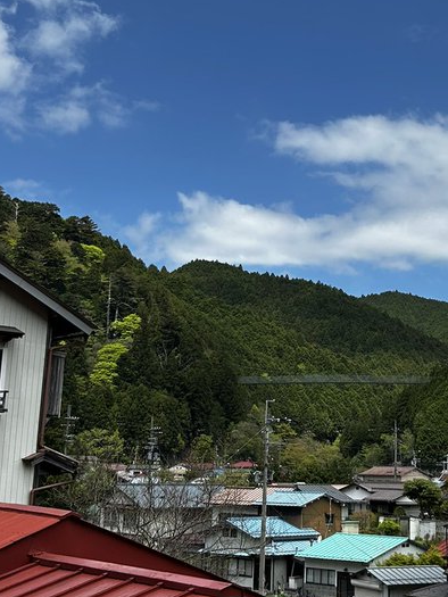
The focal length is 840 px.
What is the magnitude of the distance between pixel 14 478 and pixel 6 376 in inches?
68.6

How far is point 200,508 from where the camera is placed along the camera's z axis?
34.0 m

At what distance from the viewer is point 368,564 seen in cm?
3980

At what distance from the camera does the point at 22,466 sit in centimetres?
1540

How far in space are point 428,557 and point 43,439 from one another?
29207 mm

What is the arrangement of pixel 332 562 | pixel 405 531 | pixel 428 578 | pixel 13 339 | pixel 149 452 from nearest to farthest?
pixel 13 339 → pixel 428 578 → pixel 332 562 → pixel 405 531 → pixel 149 452

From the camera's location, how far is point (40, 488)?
1628 centimetres

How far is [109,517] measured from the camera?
32254 mm

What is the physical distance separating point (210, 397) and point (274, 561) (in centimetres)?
3509

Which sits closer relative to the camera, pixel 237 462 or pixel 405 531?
pixel 405 531

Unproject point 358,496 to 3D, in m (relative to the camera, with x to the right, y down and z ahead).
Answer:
(10.04, 14.54, 62.74)

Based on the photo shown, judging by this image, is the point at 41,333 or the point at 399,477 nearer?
the point at 41,333

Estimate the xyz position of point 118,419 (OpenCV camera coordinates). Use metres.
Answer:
(-8.06, 9.40, 68.90)

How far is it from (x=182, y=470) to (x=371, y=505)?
16.7 m

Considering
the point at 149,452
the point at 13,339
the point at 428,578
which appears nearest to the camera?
the point at 13,339

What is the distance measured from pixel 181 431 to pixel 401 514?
2275 centimetres

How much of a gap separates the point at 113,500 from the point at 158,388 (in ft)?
144

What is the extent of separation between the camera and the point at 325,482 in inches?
2920

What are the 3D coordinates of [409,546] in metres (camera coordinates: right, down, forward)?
(9.34, 12.34, 42.38)

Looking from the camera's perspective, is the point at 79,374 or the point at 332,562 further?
the point at 79,374

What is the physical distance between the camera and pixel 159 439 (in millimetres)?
68652

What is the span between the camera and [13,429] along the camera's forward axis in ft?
50.3

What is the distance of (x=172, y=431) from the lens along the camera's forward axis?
71510mm
